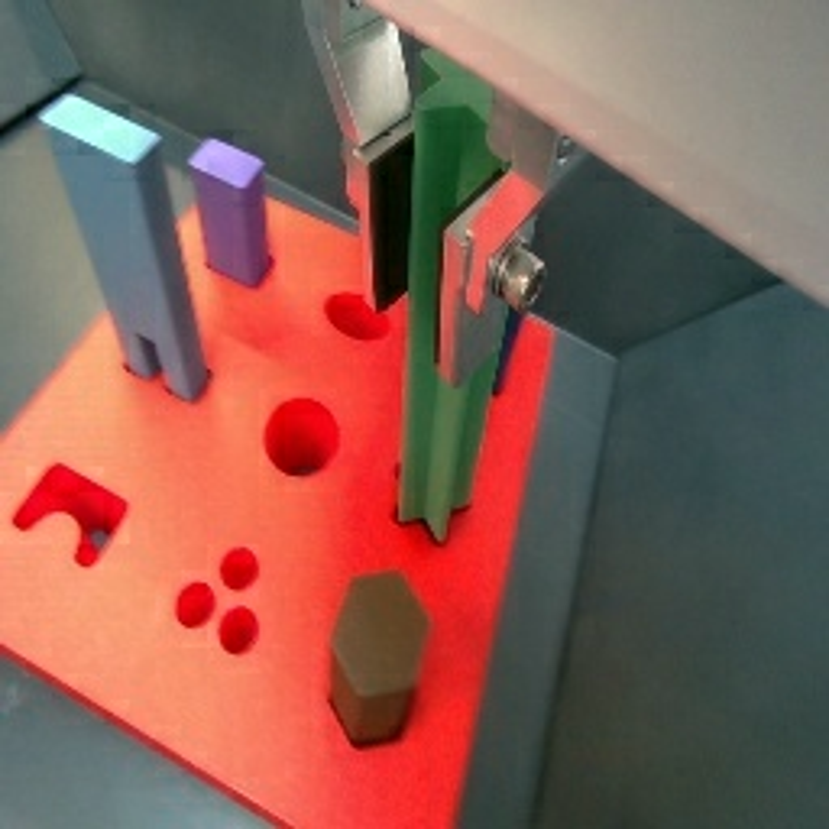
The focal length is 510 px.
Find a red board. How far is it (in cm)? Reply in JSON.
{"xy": [218, 662], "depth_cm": 19.9}
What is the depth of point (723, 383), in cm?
29.2
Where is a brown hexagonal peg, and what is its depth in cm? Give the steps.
Pixel: (377, 639)
Edge pixels: (330, 648), (419, 665)
Apparent size = sqrt((419 - 330)^2 + (665 - 648)^2) = 91 px
Real size ≈ 2.8 cm
Depth = focal length * real size / apparent size = 510 * 2.8 / 91 = 15.7 cm
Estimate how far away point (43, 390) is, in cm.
24.3
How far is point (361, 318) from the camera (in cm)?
30.9
